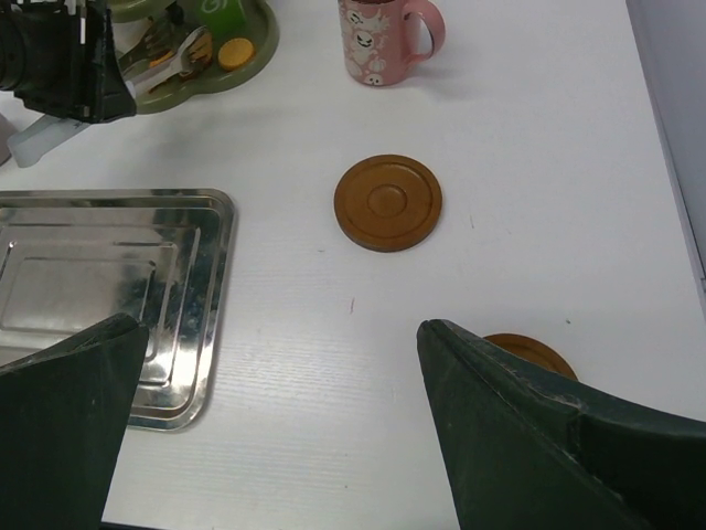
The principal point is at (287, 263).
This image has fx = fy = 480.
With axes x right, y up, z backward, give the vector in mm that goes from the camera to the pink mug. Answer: (92, 238, -469)
